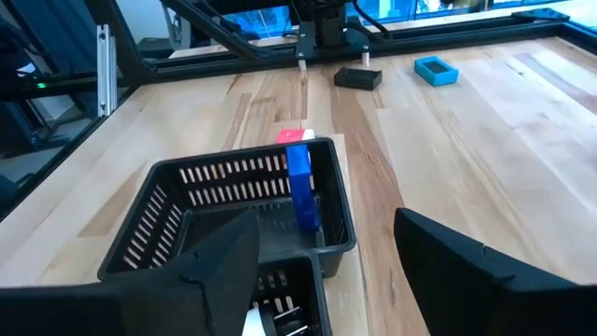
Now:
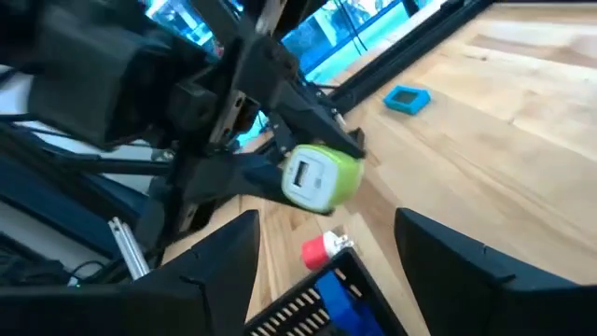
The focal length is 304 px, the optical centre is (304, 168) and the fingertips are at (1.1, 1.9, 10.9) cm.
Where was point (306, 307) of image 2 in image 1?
[262, 170]
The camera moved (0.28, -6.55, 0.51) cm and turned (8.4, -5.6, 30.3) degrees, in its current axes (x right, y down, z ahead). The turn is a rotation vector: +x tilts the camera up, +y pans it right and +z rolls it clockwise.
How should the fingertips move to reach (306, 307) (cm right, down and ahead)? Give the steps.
Same point in image 1: (262, 170)
Lens distortion: small
Without the rotation = (262, 170) rotated by (-8.4, 5.6, -30.3) degrees = (309, 226)
Disparity in y = 226 - 307 = -81 px
Pixels from centre = 226 - 168 = 58 px
Depth = (focal length * move down - pixels from centre * move ahead) / disparity = (304 * (-6.55) - 58 * 0.51) / (-81) = (-1991.2 - 29.58) / (-81) = -2020.78 / (-81) = 24.9 cm
Right of the camera = (x - centre x) * depth / focal length = (306 - 304) * 24.9 / 304 = 0.2 cm
Down from the camera = (y - centre y) * depth / focal length = (307 - 168) * 24.9 / 304 = 11.4 cm
From the fingertips = (right, down, depth) - fingertips = (0.2, 11.4, 24.9) - (1.1, 1.9, 10.9) = (-0.9, 9.5, 14.0) cm
Is that point where the fingertips would close? no
